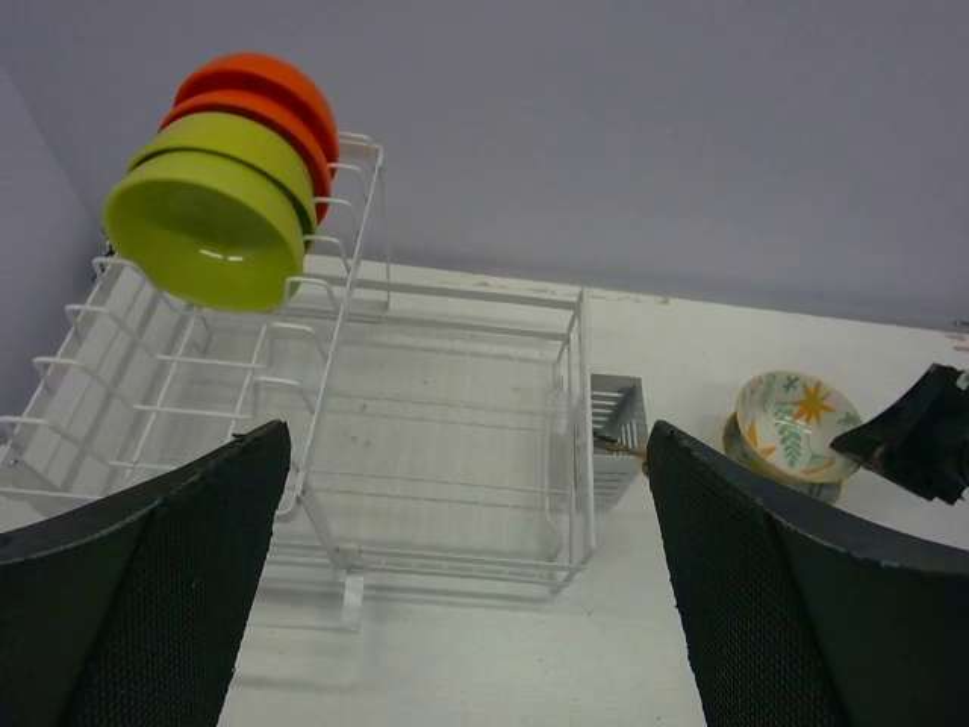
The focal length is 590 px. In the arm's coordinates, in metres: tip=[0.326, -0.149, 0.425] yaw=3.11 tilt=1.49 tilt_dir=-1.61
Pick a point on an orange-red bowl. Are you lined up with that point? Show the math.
Orange-red bowl: at (247, 105)
Spot straight below the gripper: (416, 704)
Offset right in the picture ≈ -0.132 m
Offset up in the picture ≈ 0.270 m
Picture right, in the arm's axes = (cos(yaw), sin(yaw)) = (cos(3.11), sin(3.11)) = (-1.000, 0.032)
Picture up, in the arm's axes = (-sin(yaw), cos(yaw)) = (-0.032, -1.000)
Move = offset right × picture right + offset up × picture up = -0.132 × (-1.000, 0.032) + 0.270 × (-0.032, -1.000) = (0.123, -0.274) m
Target = tip + move = (0.326, -0.149) + (0.123, -0.274) = (0.449, -0.423) m
Distance to move = √(0.123² + (-0.274)²) = 0.300 m
Lined up (within 0.02 m)? 0.300 ≥ 0.02, so no
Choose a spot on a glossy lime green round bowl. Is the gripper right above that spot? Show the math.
Glossy lime green round bowl: at (214, 234)
Spot straight below the gripper: (416, 704)
Offset right in the picture ≈ -0.150 m
Offset up in the picture ≈ 0.218 m
Picture right, in the arm's axes = (cos(yaw), sin(yaw)) = (cos(3.11), sin(3.11)) = (-1.000, 0.032)
Picture up, in the arm's axes = (-sin(yaw), cos(yaw)) = (-0.032, -1.000)
Move = offset right × picture right + offset up × picture up = -0.150 × (-1.000, 0.032) + 0.218 × (-0.032, -1.000) = (0.143, -0.223) m
Target = tip + move = (0.326, -0.149) + (0.143, -0.223) = (0.469, -0.372) m
Distance to move = √(0.143² + (-0.223)²) = 0.265 m
Lined up (within 0.02 m)? 0.265 ≥ 0.02, so no
